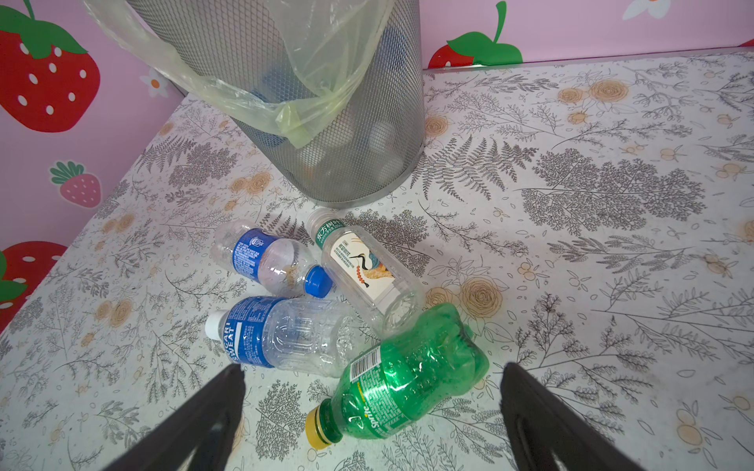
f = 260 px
If you rotated this photo by 180 degrees, would the blue-capped bottle at column 279, row 262 be the lower of the two, compared with the green bottle at column 428, row 364?
yes
Someone behind the camera has a finger on the green bottle at column 428, row 364. Should I tell them to slide it right or left to reach the blue-capped bottle at column 279, row 262?
left
In the camera's image, would moving the green bottle at column 428, row 364 straight to the right head it toward the blue-capped bottle at column 279, row 262?
no
If both were identical tools, which would look larger to this wrist camera, the blue-capped bottle at column 279, row 262 or the green bottle at column 428, row 364?
the green bottle
If the blue-capped bottle at column 279, row 262 and the green bottle at column 428, row 364 were towed in a line straight toward the camera, would the blue-capped bottle at column 279, row 262 be in front?
no
